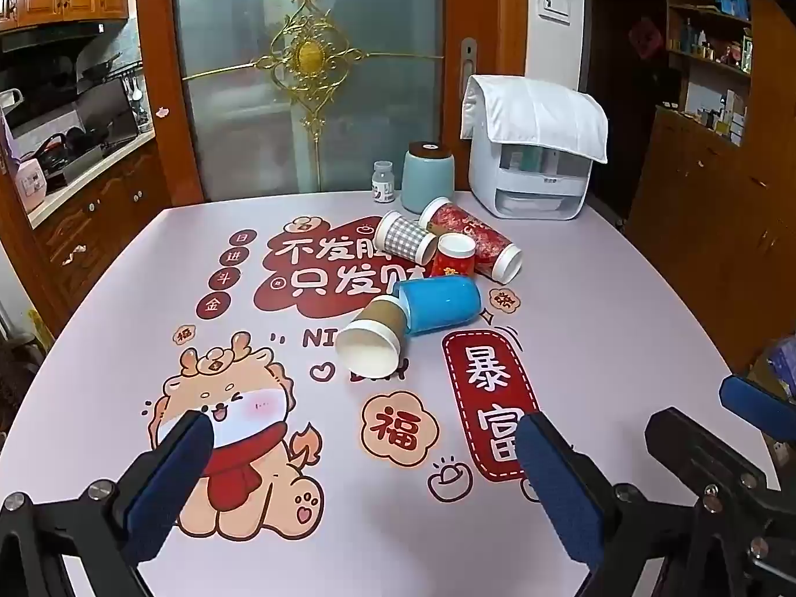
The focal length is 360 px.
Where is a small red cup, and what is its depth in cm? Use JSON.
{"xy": [454, 258], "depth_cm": 48.2}
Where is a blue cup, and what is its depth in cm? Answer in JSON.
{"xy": [434, 303], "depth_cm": 43.6}
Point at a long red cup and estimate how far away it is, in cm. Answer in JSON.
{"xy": [499, 258], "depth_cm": 50.7}
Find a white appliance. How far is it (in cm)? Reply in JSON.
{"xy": [537, 135], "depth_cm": 55.8}
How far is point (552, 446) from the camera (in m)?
0.087
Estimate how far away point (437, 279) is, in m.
0.458
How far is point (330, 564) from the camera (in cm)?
25.8
